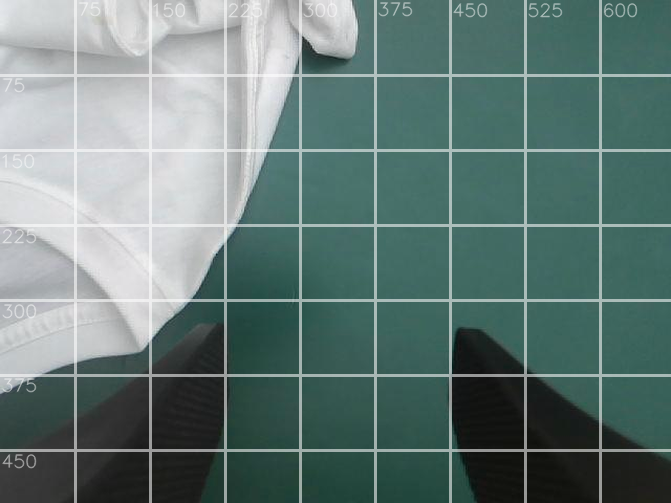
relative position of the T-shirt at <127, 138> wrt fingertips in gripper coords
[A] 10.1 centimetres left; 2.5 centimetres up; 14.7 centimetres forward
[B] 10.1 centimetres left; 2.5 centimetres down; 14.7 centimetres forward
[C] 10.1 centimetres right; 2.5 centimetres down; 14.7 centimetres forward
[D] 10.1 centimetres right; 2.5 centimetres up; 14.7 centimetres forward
[A] 10.1 centimetres left; 2.5 centimetres up; 14.7 centimetres forward

